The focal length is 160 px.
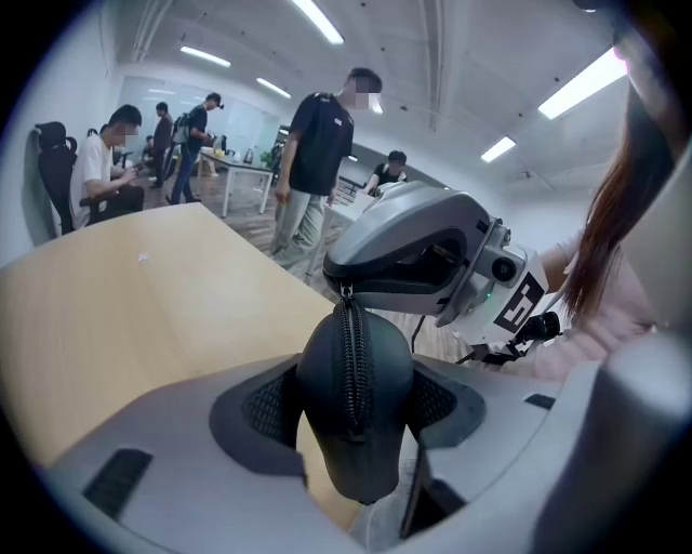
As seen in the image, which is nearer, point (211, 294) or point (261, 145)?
point (211, 294)

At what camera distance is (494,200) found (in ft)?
12.614

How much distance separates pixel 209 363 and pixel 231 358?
0.041 m

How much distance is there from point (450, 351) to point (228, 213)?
3684mm

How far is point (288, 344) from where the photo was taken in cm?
31.1

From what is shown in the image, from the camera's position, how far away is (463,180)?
395.9cm

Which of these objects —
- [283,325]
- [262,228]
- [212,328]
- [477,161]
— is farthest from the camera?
[477,161]

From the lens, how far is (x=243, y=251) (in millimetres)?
471

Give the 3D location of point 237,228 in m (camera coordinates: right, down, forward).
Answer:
(-1.500, -0.625, 1.899)

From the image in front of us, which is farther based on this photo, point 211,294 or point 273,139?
point 273,139

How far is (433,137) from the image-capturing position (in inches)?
140.59

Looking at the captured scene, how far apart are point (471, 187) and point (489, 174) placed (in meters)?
0.676

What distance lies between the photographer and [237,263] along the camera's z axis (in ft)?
1.371

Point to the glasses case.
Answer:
(357,444)

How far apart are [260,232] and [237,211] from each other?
71.5cm

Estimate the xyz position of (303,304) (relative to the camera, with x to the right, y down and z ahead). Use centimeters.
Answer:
(-12.0, 7.6, 41.2)

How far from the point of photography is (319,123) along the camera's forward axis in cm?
81.3

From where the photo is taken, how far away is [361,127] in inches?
158.55
